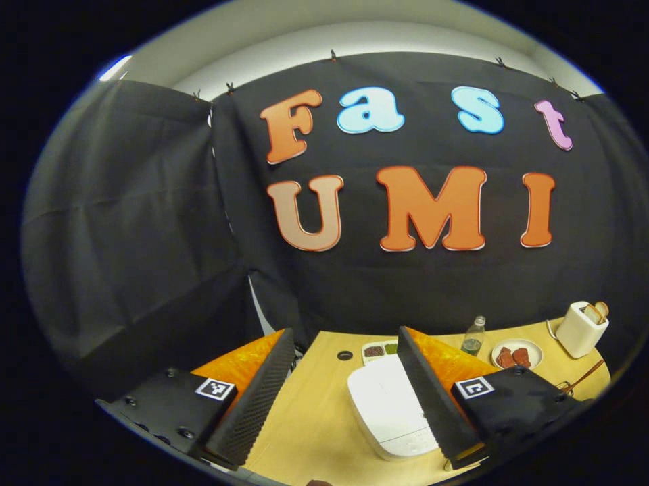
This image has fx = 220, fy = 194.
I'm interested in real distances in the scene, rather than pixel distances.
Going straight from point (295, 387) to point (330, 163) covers 82.1 centimetres.
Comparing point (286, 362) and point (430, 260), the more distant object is point (430, 260).
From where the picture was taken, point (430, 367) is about 8.5 centimetres away.
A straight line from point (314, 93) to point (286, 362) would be 88.7 centimetres long.
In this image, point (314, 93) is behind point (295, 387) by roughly 12.0 centimetres.
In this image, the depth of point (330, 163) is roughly 68.2 centimetres.
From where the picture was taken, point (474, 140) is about 48.5 centimetres away.
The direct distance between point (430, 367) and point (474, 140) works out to 72.9 centimetres.
